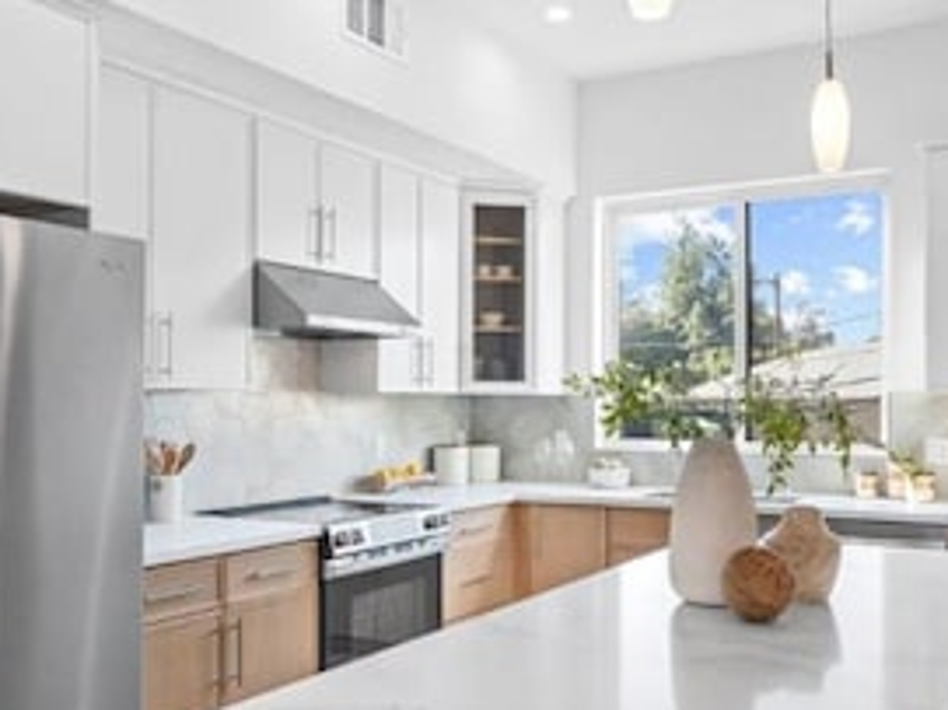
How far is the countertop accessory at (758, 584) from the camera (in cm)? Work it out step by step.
Edge pixels: (758, 544), (758, 624)
Real span ≈ 15.0 cm
Span in pixels = 624 - 544 = 80 px
Focal length ≈ 1030 px
Distance = focal length × real span / span in pixels = 1030 × 15.0 / 80 = 193.1 cm
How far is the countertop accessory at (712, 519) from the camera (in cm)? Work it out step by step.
Edge pixels: (722, 434), (706, 606)
Real span ≈ 34.5 cm
Span in pixels = √((722 - 706)² + (606 - 434)²) = 173 px
Distance = focal length × real span / span in pixels = 1030 × 34.5 / 173 = 205.4 cm
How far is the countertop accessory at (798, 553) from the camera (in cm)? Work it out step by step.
Edge pixels: (784, 510), (830, 595)
Real span ≈ 20.2 cm
Span in pixels = √((830 - 784)² + (595 - 510)²) = 97 px
Distance = focal length × real span / span in pixels = 1030 × 20.2 / 97 = 214.5 cm
